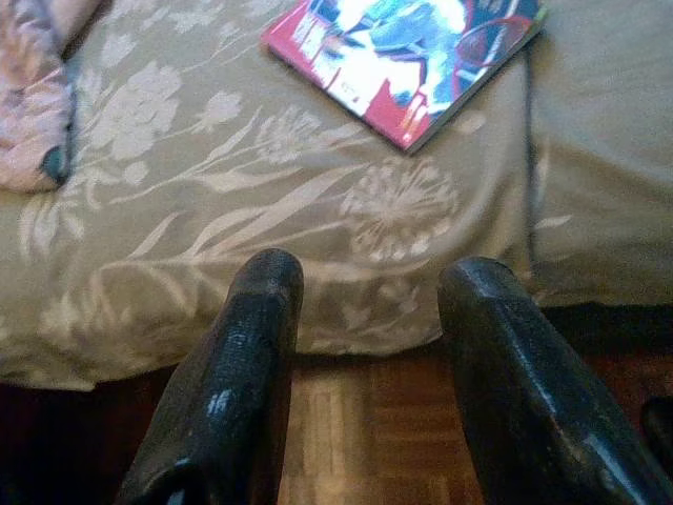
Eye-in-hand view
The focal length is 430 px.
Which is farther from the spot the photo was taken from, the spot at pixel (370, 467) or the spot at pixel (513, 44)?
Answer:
the spot at pixel (370, 467)
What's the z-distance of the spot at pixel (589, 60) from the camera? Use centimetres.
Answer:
28.3cm
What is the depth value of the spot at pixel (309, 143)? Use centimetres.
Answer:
33.8cm
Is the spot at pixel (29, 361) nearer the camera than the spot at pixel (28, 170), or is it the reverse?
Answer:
the spot at pixel (28, 170)
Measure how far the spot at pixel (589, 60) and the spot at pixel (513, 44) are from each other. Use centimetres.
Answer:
5.1cm
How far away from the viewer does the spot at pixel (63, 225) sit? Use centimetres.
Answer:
40.1cm
